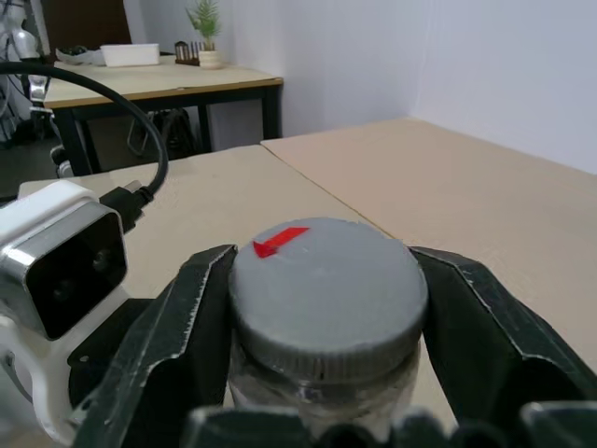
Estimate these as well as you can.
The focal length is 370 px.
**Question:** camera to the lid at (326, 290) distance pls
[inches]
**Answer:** 3.2

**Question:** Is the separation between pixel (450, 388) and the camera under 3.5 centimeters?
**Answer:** no

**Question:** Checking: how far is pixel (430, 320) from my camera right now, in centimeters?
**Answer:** 8.5

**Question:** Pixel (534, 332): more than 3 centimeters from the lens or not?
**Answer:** yes

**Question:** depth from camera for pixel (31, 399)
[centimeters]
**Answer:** 13.8

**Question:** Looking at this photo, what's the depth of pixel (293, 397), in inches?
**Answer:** 3.0

